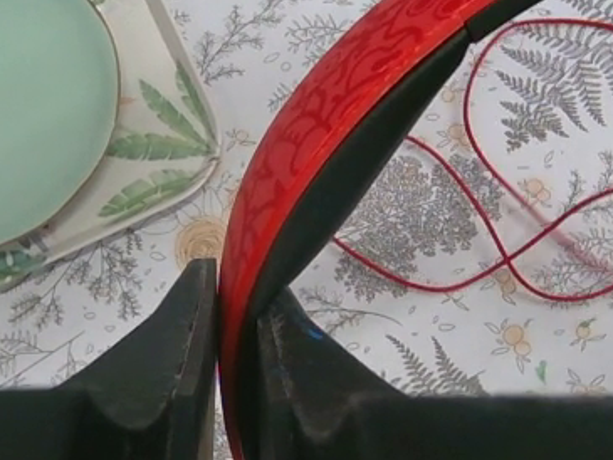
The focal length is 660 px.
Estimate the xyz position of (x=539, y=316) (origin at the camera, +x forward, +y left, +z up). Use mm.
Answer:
(426, -144, -53)

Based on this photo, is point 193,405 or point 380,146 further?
point 380,146

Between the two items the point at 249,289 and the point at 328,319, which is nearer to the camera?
the point at 249,289

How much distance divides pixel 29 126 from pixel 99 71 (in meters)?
0.057

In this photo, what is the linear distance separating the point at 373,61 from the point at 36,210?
0.334m

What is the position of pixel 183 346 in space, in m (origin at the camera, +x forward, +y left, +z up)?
(0.094, 0.018, -0.017)

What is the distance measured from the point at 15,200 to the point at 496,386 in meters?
0.317

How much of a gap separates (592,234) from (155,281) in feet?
0.911

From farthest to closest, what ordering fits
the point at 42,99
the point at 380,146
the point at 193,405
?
1. the point at 42,99
2. the point at 380,146
3. the point at 193,405

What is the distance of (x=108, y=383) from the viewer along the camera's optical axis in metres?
0.079

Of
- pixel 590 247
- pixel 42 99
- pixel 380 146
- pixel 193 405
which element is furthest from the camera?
pixel 590 247

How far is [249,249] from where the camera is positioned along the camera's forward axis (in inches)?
4.28

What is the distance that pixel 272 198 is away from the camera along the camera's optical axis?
10.7 cm

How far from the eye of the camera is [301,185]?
0.338ft

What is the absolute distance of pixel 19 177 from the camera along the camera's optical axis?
0.395 meters

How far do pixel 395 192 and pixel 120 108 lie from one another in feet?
0.610

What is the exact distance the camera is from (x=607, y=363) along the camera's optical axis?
0.426m

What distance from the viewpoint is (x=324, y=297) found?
41.9 centimetres

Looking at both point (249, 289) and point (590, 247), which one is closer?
point (249, 289)

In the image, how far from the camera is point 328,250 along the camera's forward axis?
42.1 cm

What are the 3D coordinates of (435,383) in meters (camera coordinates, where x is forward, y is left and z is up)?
(0.418, -0.078, -0.094)

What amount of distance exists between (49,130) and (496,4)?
0.358m

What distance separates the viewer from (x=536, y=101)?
0.440 m
